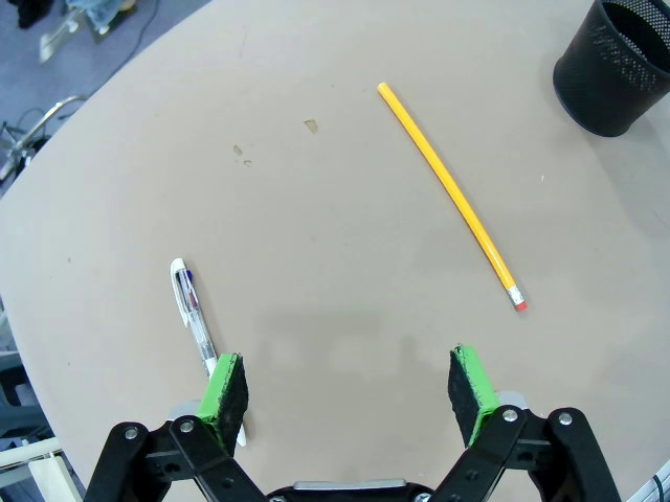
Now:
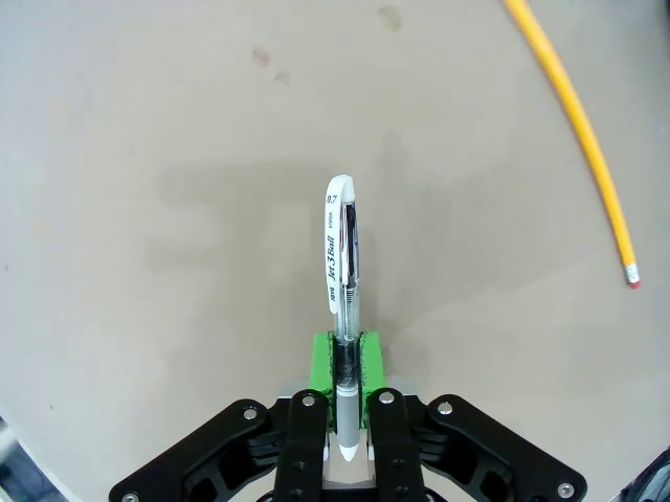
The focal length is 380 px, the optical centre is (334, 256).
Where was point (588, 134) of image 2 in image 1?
[456, 189]
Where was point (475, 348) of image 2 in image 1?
[369, 350]
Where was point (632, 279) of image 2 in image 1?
[516, 302]
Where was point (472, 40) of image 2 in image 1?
[367, 136]
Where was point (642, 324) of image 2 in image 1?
[545, 351]
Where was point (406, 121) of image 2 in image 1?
[320, 190]
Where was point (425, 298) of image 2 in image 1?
[328, 305]
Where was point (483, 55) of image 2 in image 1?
[374, 145]
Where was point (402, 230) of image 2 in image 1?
[314, 257]
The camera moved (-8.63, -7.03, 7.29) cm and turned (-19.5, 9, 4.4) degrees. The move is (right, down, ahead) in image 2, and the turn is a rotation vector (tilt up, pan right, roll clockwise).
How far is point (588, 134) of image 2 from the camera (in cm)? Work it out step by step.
Match in image 1: (456, 189)
Lens distortion: too large to triangulate
Depth ≈ 14.9 cm
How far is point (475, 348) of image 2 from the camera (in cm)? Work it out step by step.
Match in image 1: (369, 350)
Lens distortion: too large to triangulate
Depth ≈ 17.9 cm
